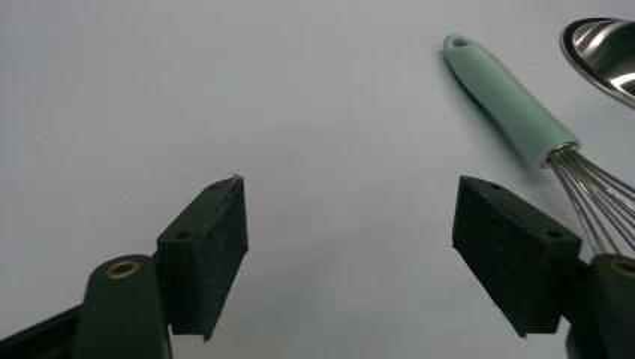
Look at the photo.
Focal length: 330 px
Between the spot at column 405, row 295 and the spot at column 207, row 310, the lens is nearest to the spot at column 207, row 310.
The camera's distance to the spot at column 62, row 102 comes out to 0.18 metres.
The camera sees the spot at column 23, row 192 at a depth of 0.15 metres.
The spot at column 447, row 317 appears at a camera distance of 0.13 metres.
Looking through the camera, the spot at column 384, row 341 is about 0.12 metres away.
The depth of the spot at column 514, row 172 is 0.18 metres.
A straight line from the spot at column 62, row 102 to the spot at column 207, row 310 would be 0.18 metres long.
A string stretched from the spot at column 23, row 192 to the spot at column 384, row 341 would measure 0.17 metres.
